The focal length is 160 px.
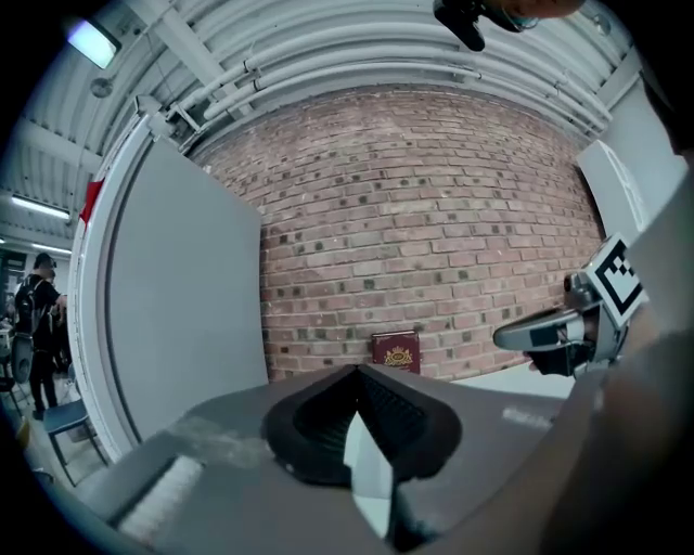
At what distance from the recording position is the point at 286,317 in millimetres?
642

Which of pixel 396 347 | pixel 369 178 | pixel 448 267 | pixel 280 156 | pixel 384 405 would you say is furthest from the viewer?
pixel 280 156

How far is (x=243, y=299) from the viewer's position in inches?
19.77

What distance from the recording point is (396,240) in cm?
59.7

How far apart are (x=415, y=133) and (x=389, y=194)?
41.7cm

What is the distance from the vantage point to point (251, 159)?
77.9 cm

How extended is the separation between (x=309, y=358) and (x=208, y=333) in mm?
381

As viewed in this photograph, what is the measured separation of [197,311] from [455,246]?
33.65 inches

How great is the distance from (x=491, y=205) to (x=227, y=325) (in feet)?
3.592

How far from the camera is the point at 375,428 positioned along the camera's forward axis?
79mm

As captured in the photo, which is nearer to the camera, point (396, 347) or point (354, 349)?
point (396, 347)

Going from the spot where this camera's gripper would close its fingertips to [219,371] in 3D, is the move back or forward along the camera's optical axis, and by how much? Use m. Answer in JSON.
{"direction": "forward", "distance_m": 0.244}

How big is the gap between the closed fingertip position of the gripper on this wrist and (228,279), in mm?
514

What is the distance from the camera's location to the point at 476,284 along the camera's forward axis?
0.531 metres

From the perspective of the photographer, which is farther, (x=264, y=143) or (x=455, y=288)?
(x=264, y=143)

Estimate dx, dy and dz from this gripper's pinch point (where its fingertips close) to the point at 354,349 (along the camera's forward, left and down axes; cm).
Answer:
(47.7, -0.8, 20.8)

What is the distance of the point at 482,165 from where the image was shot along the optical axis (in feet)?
1.824

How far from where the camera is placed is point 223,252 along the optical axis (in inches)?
16.96

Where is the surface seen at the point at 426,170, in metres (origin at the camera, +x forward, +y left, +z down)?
(0.599, -0.337, -0.481)

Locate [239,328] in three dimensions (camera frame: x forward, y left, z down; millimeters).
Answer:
(464, 362, 160)

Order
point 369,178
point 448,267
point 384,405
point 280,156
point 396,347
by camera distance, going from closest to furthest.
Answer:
point 384,405, point 396,347, point 448,267, point 369,178, point 280,156

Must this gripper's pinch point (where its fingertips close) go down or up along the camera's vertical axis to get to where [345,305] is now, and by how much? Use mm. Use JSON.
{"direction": "down", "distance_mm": 40}

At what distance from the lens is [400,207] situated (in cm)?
60.5

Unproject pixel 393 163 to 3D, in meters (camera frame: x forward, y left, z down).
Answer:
(0.627, -0.194, -0.525)

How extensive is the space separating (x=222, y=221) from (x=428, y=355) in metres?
0.840

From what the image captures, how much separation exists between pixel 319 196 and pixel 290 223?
6.95 inches

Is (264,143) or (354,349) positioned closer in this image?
(354,349)
